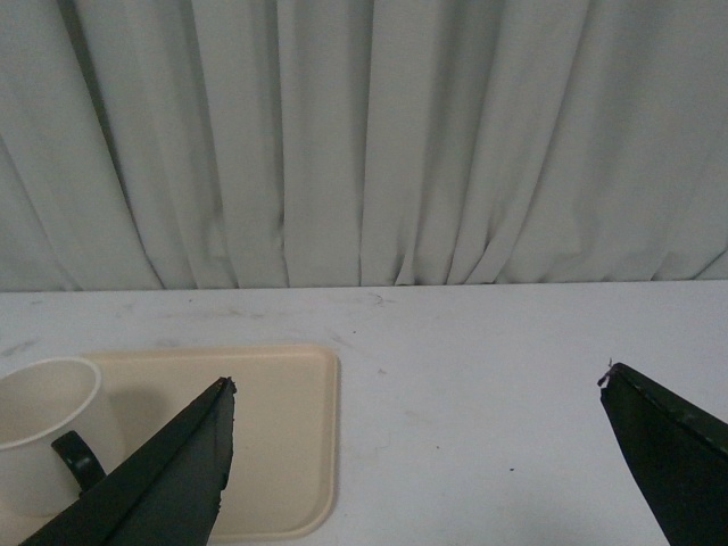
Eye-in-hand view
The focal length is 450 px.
estimated depth of the mug near [46, 432] (cm) = 30.9
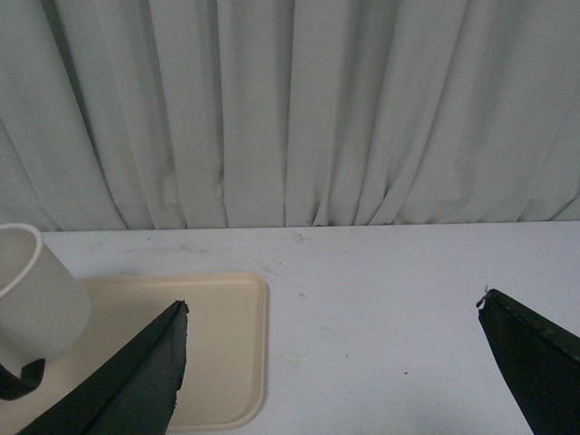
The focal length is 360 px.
estimated depth of the mug near [36, 300] (cm) = 28.1
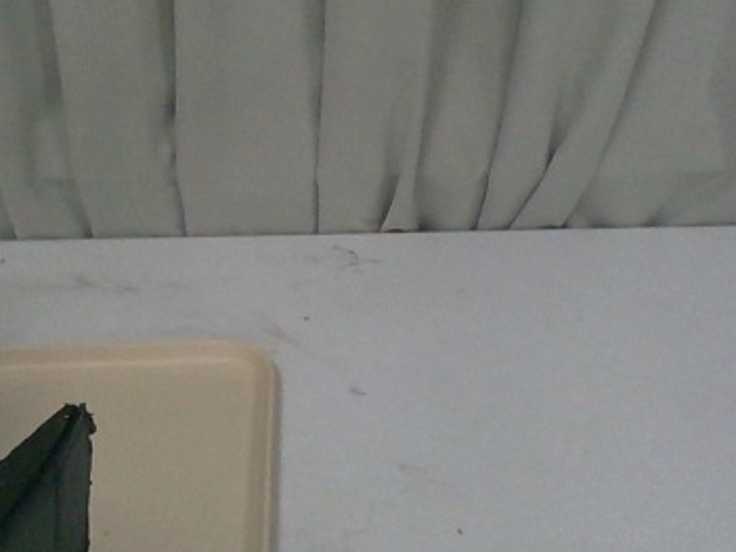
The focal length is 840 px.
estimated depth of the surface at [202, 299] (cm) = 57.1
